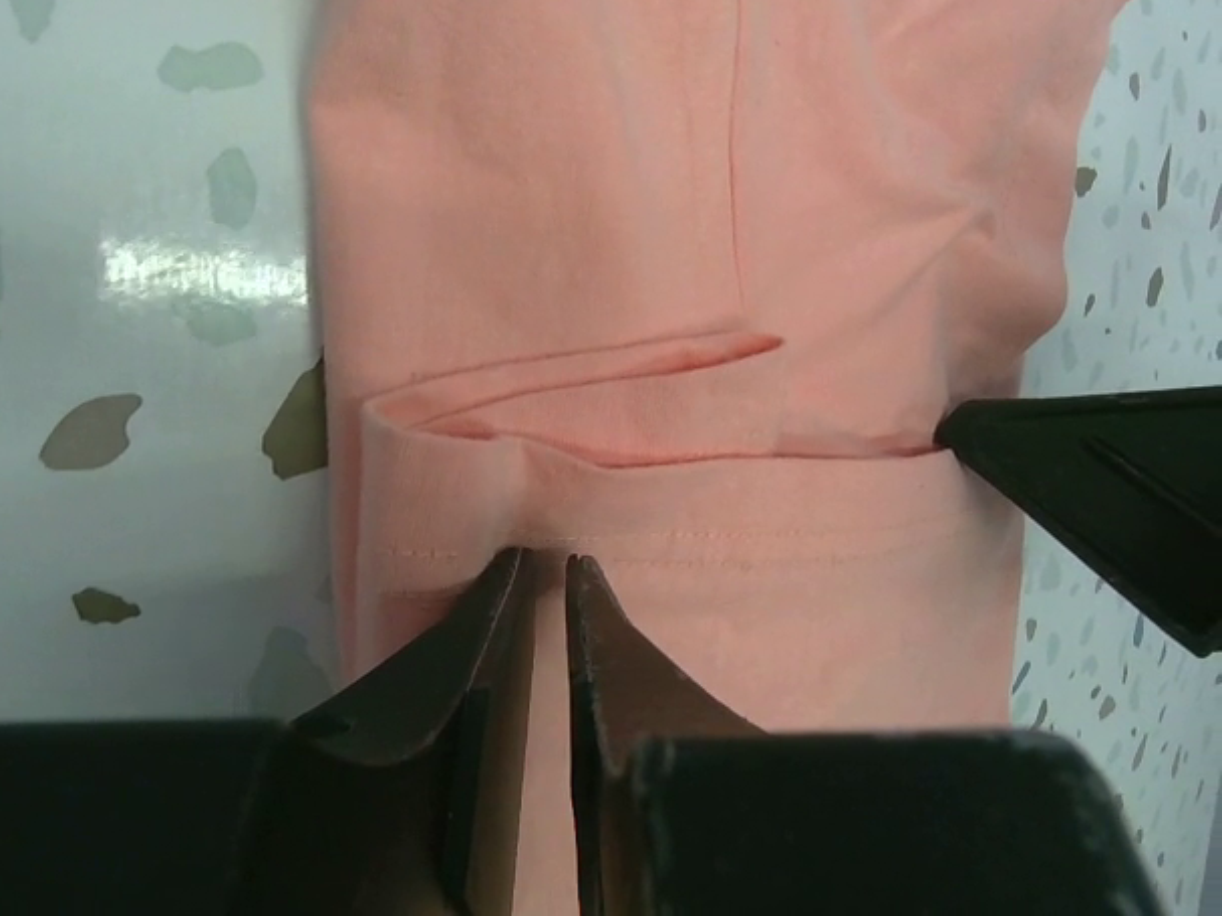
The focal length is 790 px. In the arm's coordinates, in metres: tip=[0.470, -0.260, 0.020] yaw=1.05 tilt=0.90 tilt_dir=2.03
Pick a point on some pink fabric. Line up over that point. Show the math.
Pink fabric: at (687, 222)
Where the gripper would land: (540, 565)
Error right in the picture ~ 0.036 m
Error up in the picture ~ 0.067 m
Picture right, in the arm's axes = (cos(yaw), sin(yaw)) = (cos(1.05), sin(1.05)) = (0.498, 0.867)
Picture up, in the arm's axes = (-sin(yaw), cos(yaw)) = (-0.867, 0.498)
Move = error right * picture right + error up * picture up = 0.036 * (0.498, 0.867) + 0.067 * (-0.867, 0.498) = (-0.040, 0.065) m
New position = tip + move = (0.470, -0.260) + (-0.040, 0.065) = (0.430, -0.195) m
Length of the move = sqrt((-0.040)**2 + 0.065**2) = 0.076 m
Lined up before the move (within 0.02 m)? 0.076 >= 0.02, so no
